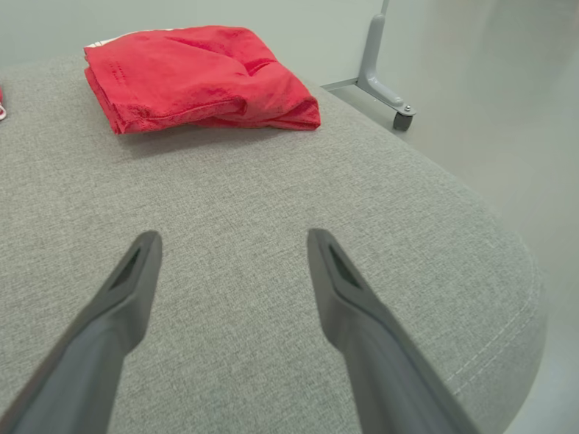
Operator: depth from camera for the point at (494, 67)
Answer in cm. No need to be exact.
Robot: 146 cm
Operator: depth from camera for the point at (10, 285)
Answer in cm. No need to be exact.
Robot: 16 cm
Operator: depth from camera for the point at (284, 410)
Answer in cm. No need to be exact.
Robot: 15 cm
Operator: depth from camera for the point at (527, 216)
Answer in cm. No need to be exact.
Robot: 91 cm
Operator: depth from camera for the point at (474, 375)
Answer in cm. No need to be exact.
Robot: 19 cm
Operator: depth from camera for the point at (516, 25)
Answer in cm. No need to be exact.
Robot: 182 cm
